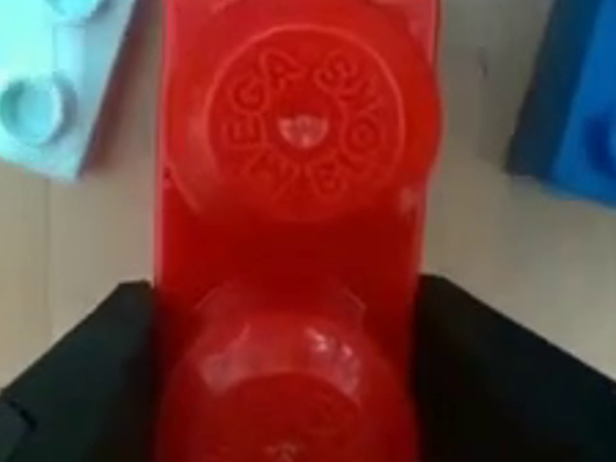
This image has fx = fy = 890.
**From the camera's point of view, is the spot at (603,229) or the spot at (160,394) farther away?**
The spot at (603,229)

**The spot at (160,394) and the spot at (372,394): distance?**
2 centimeters

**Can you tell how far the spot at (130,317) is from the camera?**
9 centimeters

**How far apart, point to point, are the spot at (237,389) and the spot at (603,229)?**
6 centimeters

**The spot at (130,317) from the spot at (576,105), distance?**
5 centimeters

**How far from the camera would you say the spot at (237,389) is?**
8 centimeters

